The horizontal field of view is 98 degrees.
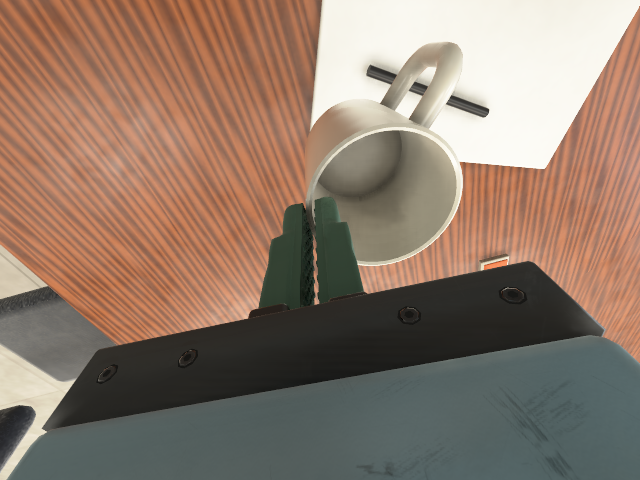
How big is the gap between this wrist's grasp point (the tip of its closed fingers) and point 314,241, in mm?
460

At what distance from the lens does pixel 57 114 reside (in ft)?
1.40

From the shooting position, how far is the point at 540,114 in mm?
496

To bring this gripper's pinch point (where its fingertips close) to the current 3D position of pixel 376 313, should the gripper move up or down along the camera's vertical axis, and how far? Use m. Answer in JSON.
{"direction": "down", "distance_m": 0.029}

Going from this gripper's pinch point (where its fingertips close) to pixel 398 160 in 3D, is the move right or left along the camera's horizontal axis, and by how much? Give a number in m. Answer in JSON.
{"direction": "right", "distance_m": 0.064}

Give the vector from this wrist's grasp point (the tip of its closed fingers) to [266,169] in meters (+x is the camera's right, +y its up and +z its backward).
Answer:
(-0.094, 0.116, -0.358)

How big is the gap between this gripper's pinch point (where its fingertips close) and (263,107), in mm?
372

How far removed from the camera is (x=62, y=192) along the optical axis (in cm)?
49.3

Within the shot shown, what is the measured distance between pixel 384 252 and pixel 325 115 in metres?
0.10

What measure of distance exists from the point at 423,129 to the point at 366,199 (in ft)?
0.34

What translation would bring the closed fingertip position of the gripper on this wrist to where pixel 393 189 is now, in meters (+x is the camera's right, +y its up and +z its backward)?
(0.059, 0.025, -0.059)

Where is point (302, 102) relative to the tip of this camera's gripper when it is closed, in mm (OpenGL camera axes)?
(-25, 211, -302)

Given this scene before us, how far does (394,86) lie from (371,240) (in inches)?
3.74

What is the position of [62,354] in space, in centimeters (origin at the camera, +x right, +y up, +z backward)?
(-93.8, -41.7, -101.6)

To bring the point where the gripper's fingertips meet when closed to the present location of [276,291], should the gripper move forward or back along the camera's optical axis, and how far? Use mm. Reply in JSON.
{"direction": "back", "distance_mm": 59}

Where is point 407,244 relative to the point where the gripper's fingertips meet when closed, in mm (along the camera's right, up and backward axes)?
(56, -15, -15)

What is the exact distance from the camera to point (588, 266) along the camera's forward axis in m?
0.76

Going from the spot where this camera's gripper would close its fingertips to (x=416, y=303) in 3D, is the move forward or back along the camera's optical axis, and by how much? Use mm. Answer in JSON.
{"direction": "back", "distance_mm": 92}

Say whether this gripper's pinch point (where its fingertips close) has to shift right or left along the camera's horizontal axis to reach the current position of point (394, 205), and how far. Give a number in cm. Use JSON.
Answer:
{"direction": "right", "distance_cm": 5.7}

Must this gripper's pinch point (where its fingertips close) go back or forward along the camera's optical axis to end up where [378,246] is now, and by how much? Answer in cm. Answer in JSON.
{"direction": "forward", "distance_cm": 2.3}
